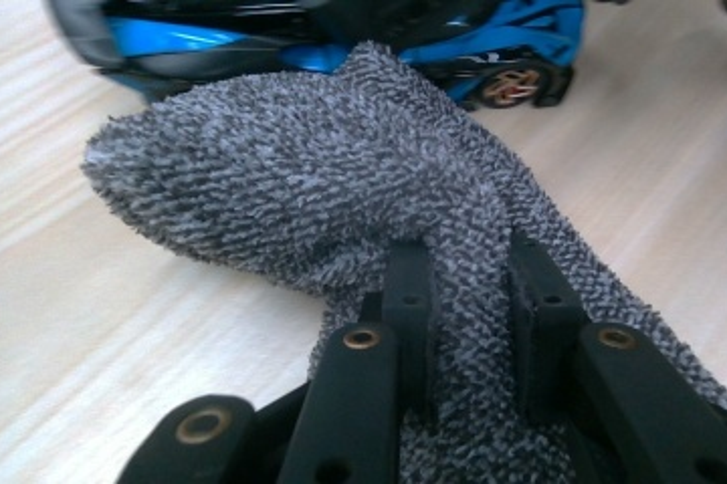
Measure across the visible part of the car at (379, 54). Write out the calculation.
Physical size: about 13.7 cm
Edges: (77, 54), (576, 54)
Size in the image = 576 - 77 = 499 px
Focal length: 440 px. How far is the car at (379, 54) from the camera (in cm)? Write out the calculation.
Distance from the camera = focal length * physical size / size in the image = 440 * 13.7 / 499 = 12.1 cm
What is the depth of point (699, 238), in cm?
14.2
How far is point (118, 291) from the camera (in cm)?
11.8
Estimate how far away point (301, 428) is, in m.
0.051
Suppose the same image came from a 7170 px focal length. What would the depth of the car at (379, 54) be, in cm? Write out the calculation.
Distance from the camera = focal length * physical size / size in the image = 7170 * 13.7 / 499 = 196.9 cm
